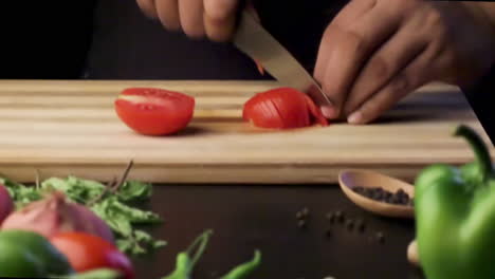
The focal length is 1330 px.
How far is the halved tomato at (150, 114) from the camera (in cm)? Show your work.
Opposite edges: (115, 109), (193, 114)
True span parallel to the image plane ≈ 6.3 cm
Span in the image = √((193 - 115)² + (114 - 109)²) = 78 px
Depth = focal length · true span / span in the image = 1330 · 6.3 / 78 = 107.4 cm
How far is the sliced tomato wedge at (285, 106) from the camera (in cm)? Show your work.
Opposite edges: (242, 114), (320, 108)
True span parallel to the image plane ≈ 6.5 cm
Span in the image = √((320 - 242)² + (114 - 108)²) = 78 px
Depth = focal length · true span / span in the image = 1330 · 6.5 / 78 = 110.8 cm
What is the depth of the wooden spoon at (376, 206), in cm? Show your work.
Opposite edges: (338, 183), (412, 206)
True span parallel to the image plane ≈ 5.5 cm
Span in the image = √((412 - 338)² + (206 - 183)²) = 77 px
Depth = focal length · true span / span in the image = 1330 · 5.5 / 77 = 95.0 cm
